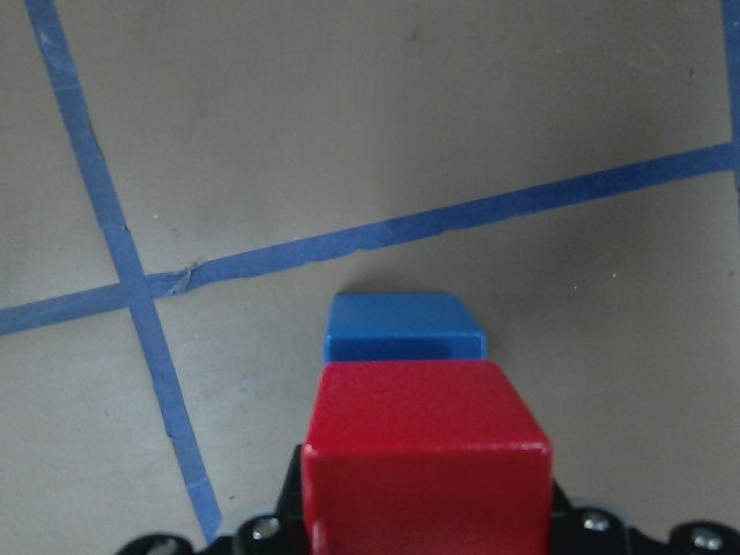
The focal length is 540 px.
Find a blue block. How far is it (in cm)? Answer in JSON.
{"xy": [399, 327], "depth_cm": 16.7}
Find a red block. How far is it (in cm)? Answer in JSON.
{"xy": [422, 457], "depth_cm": 11.3}
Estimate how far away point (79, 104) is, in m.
0.190
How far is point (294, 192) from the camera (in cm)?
19.8
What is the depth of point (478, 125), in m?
0.195
